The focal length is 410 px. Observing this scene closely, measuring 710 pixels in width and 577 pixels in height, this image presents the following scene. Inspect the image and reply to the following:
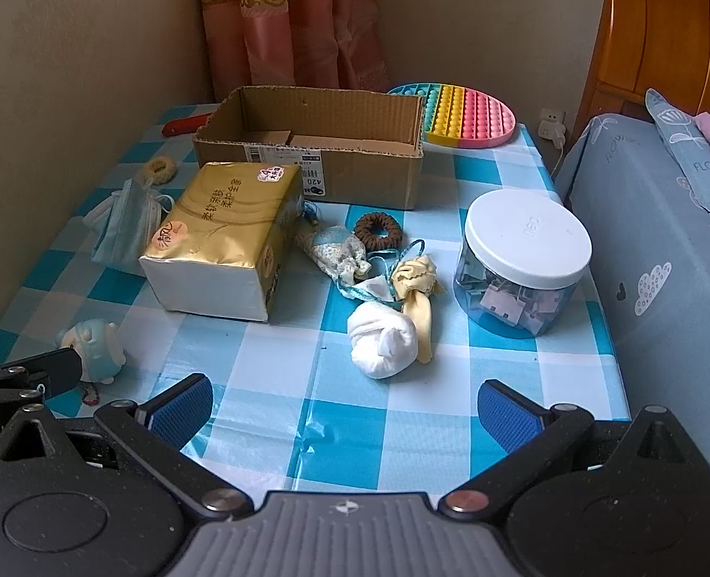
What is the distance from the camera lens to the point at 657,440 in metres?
0.07

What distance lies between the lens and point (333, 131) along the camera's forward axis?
0.48m

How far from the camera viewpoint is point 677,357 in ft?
1.77

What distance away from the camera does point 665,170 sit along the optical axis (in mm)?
725

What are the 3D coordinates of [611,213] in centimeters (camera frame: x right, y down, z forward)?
(61.4, -17.9, 83.8)

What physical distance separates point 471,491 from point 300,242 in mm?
312

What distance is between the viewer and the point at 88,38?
14.05 inches

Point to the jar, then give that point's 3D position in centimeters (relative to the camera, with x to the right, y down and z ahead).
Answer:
(525, 268), at (11.2, -1.3, 25.5)

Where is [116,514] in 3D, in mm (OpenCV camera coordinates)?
(-36, 34, 47)

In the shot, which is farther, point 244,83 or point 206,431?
point 244,83

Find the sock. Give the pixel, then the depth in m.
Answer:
[382, 340], 0.257 m

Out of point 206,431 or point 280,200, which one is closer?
point 206,431

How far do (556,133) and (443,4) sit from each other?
54.6cm

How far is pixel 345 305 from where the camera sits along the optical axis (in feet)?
1.06

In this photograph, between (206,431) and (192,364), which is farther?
(192,364)

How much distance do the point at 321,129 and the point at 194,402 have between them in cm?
43.7

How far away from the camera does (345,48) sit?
2.578 ft

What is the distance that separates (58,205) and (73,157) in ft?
0.21

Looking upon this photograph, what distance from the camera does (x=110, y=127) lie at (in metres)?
0.45
